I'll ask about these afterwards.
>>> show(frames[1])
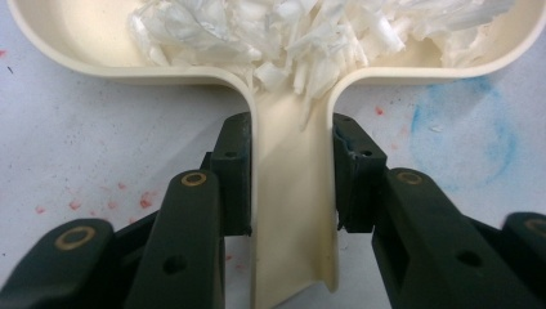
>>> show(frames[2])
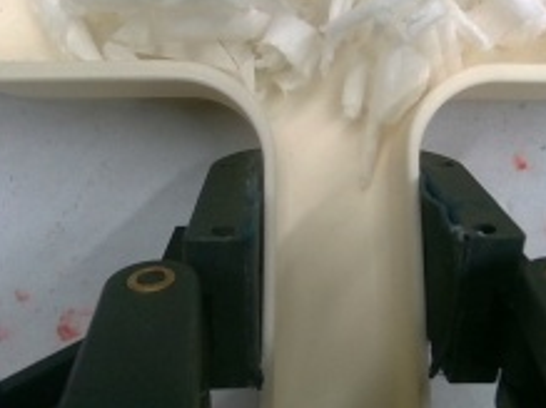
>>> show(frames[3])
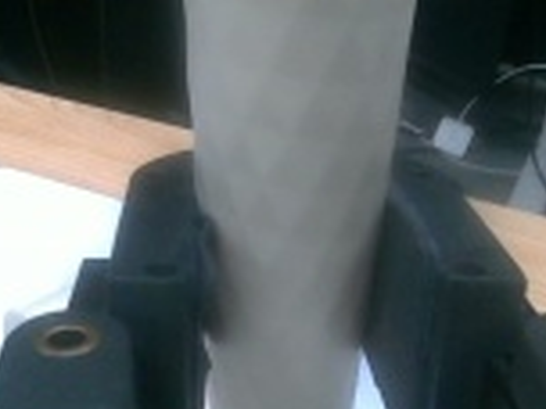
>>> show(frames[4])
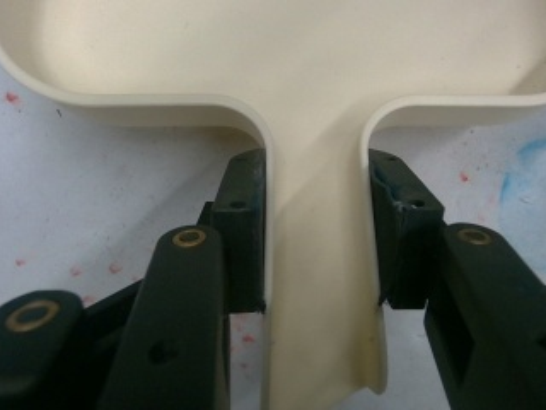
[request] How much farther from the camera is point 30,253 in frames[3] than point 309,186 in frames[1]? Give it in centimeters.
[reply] 22.1 centimetres
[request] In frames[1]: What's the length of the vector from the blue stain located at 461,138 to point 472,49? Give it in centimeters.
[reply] 3.7 centimetres
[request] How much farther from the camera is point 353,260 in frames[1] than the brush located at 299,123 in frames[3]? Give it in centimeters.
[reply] 3.6 centimetres
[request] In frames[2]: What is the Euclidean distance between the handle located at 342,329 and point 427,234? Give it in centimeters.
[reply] 2.3 centimetres
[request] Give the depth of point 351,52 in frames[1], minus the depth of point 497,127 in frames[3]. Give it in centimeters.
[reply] -156.7 centimetres
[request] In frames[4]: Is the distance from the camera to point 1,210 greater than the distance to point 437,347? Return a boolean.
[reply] True
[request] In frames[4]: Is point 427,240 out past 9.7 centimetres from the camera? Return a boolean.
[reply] False
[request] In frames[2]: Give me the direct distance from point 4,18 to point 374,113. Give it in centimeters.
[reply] 7.0 centimetres
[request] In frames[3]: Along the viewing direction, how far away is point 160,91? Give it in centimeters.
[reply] 153.0 centimetres
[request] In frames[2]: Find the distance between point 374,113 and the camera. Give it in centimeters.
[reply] 9.8 centimetres
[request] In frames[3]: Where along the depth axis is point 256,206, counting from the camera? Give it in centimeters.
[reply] 8.4 centimetres
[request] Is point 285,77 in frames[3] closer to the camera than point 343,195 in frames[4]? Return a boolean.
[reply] True
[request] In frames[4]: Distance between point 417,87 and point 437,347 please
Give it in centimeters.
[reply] 8.2 centimetres
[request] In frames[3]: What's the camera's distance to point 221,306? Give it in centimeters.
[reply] 9.4 centimetres
